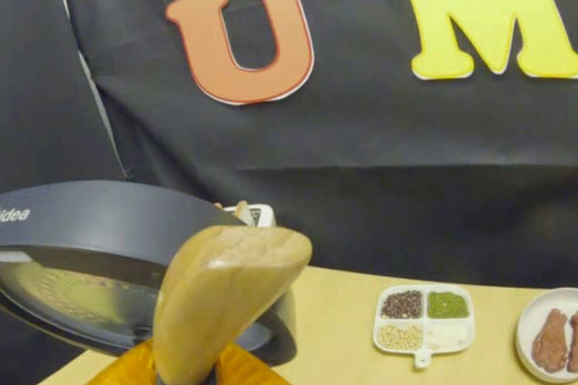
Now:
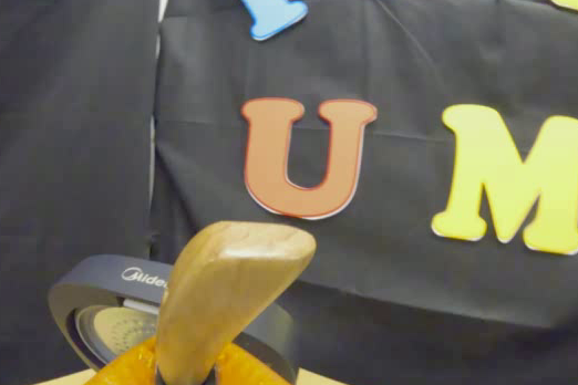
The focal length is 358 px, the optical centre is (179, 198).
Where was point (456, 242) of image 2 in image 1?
[447, 83]
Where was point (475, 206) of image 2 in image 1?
[452, 40]
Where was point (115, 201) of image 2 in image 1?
[77, 153]
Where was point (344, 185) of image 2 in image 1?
[301, 52]
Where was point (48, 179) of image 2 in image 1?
[6, 156]
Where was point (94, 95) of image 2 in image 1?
[13, 57]
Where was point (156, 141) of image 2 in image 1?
[94, 77]
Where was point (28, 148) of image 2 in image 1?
out of view
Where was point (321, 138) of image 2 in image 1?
[257, 15]
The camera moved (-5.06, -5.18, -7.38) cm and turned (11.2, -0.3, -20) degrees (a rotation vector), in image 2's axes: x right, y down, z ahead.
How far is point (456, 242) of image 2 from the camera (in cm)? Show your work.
Match in image 1: (447, 83)
Lens distortion: too large to triangulate
Depth by eye ≈ 53.4 cm
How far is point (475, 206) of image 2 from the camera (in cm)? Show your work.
Match in image 1: (452, 40)
Lens distortion: too large to triangulate
Depth by eye ≈ 50.9 cm
